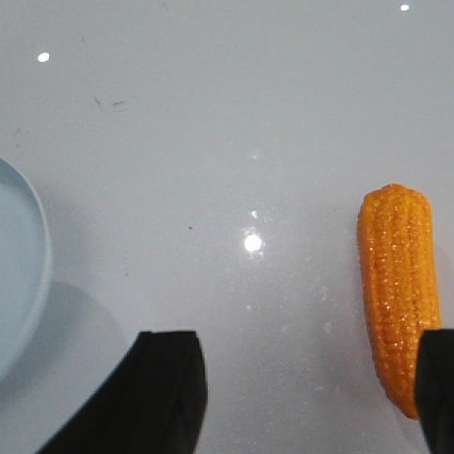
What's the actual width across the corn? About 40 mm across.
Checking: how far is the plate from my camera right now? I'd estimate 395 mm.
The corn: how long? I make the corn about 135 mm.
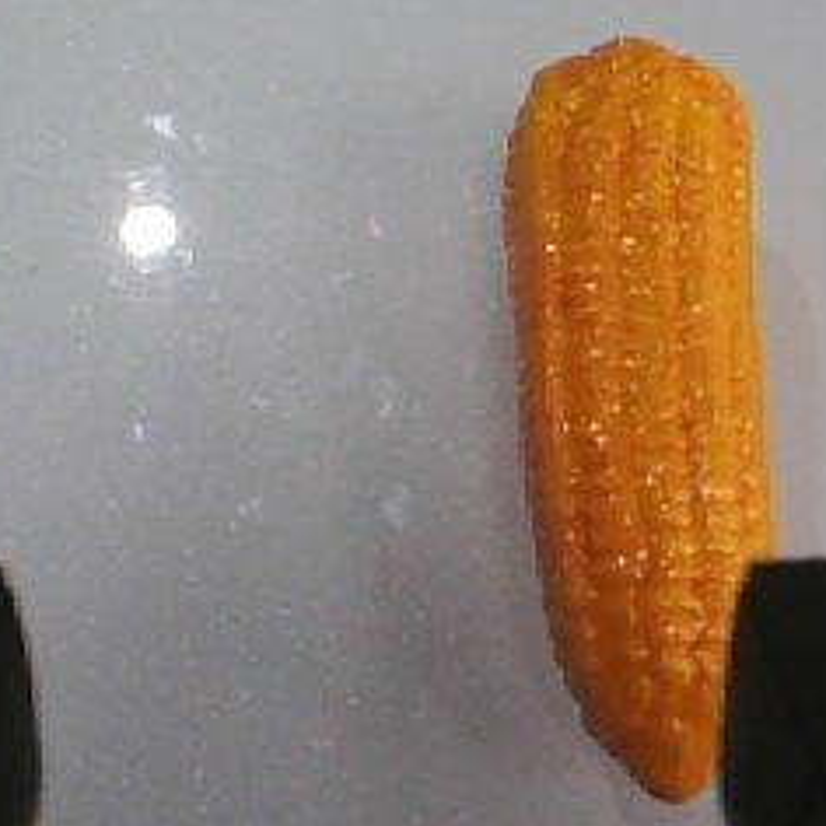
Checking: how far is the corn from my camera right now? I'd estimate 308 mm.
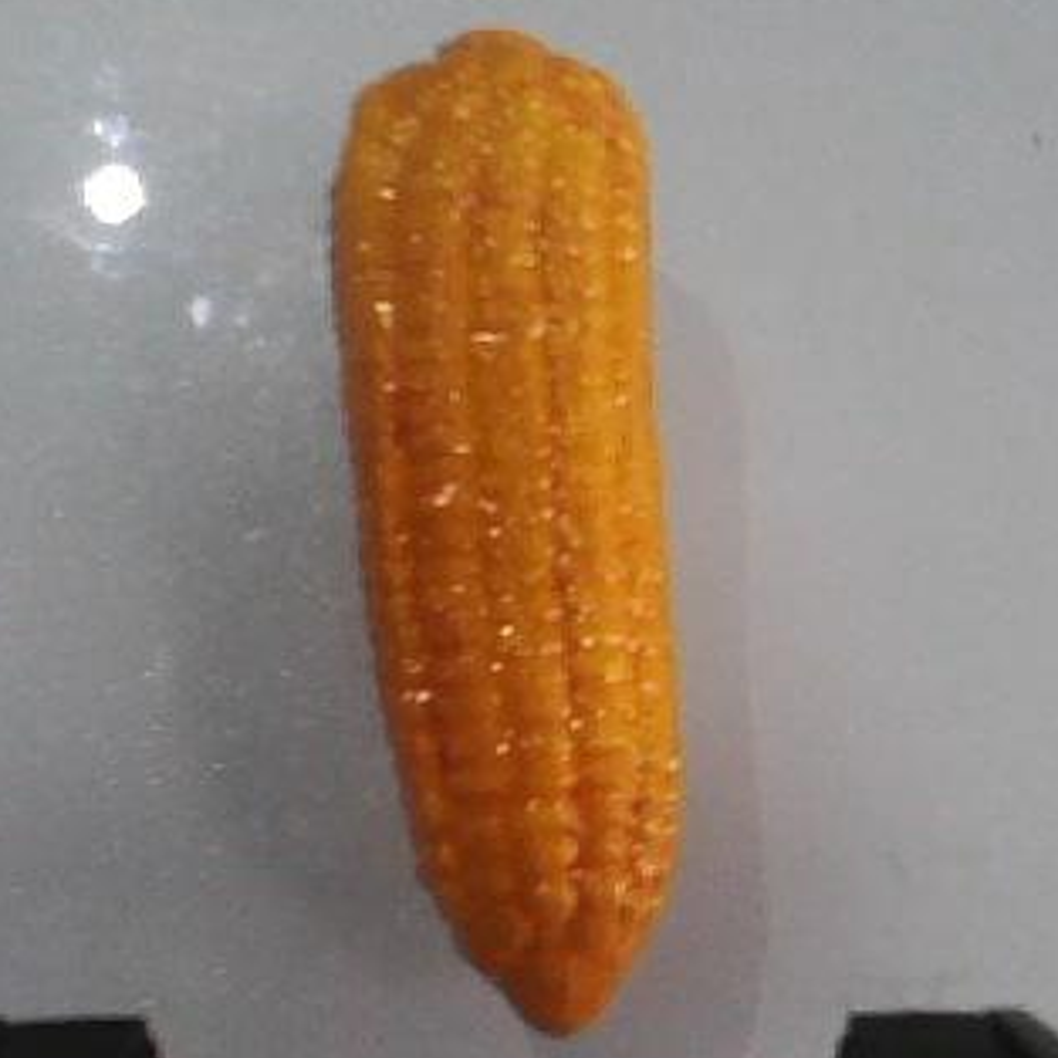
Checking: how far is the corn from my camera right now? I'd estimate 220 mm.
